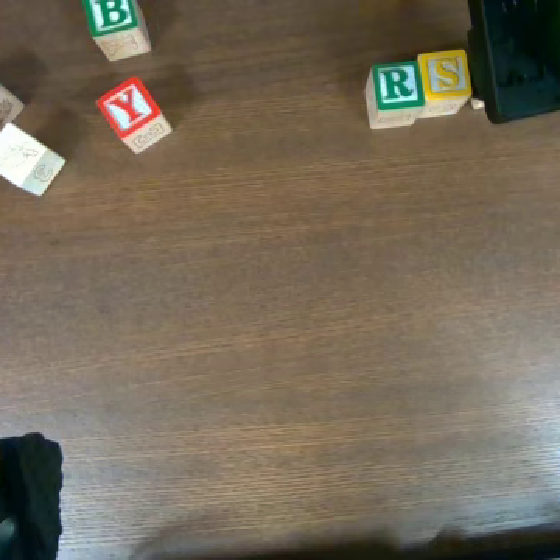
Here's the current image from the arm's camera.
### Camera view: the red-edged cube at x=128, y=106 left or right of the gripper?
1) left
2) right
1

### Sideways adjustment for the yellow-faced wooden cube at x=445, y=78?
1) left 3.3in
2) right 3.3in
2

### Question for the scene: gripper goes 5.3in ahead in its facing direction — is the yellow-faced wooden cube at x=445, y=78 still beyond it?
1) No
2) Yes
2

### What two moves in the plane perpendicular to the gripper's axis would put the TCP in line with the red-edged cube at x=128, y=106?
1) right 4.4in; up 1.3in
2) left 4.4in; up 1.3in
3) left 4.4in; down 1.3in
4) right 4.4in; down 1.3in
2

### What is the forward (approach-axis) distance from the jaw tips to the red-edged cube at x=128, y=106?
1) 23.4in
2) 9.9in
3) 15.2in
2

